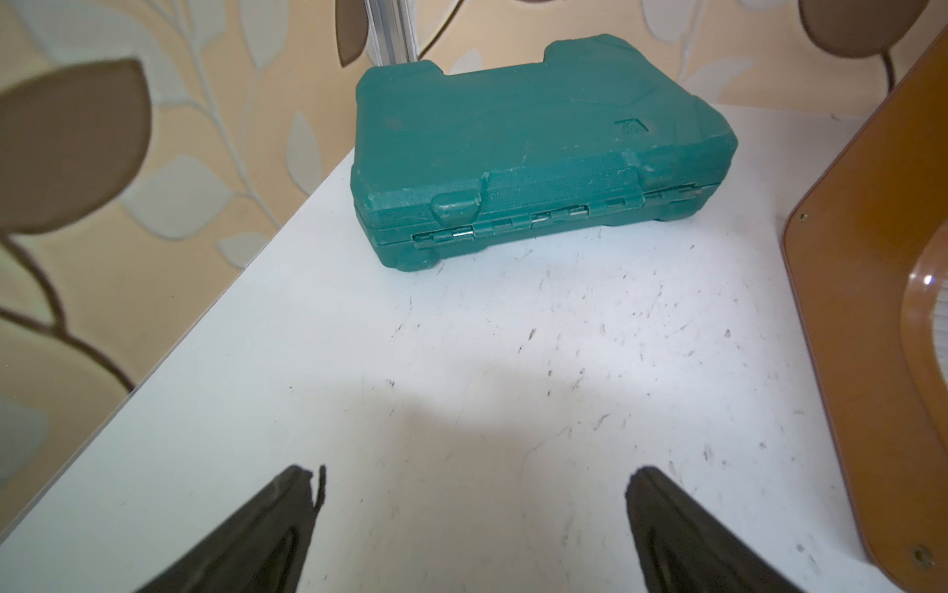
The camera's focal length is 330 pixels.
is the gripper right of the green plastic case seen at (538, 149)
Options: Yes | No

No

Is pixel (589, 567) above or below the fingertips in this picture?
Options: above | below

below

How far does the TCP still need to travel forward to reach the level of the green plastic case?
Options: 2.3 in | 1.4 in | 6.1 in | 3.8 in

6.1 in

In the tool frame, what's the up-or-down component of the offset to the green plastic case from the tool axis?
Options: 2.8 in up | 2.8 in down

2.8 in up

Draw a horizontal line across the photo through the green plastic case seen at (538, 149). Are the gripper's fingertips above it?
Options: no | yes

no

